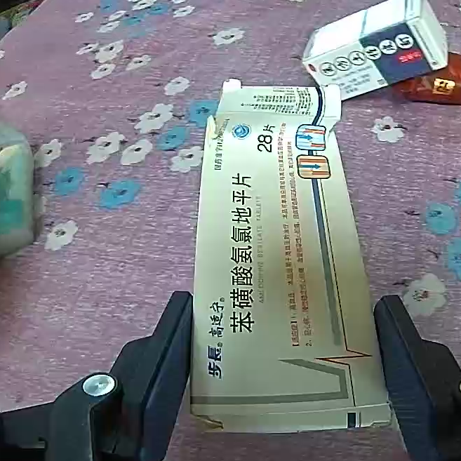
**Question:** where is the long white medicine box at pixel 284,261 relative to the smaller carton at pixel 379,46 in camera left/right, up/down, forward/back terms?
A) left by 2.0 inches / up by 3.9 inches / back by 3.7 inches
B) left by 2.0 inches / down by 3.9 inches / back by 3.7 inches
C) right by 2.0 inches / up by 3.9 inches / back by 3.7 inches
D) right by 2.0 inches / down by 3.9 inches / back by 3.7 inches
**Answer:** B

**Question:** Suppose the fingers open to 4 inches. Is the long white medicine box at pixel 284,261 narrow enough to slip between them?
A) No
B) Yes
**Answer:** B

